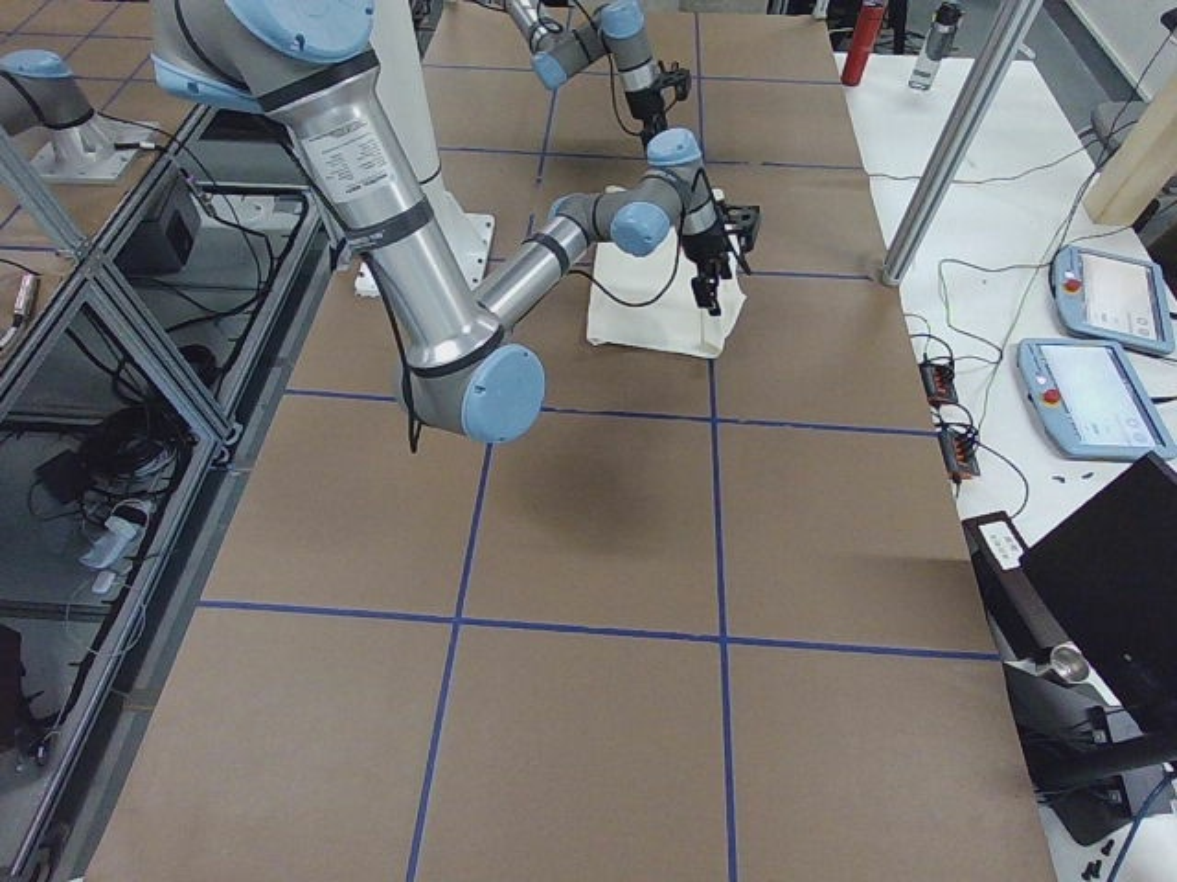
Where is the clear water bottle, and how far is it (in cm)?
(938, 39), 197.7 cm
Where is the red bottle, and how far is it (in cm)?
(865, 33), 197.5 cm
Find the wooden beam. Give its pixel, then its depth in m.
(1142, 164), 1.583 m
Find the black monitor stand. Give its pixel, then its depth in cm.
(1084, 618), 93.1 cm
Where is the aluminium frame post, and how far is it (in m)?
(959, 151), 1.167 m
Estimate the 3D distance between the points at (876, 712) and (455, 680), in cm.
59.5
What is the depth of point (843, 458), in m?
1.19
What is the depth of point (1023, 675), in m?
1.04
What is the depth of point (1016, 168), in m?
1.87
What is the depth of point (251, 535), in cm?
110.1
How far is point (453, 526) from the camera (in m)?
1.11
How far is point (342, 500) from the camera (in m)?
1.14
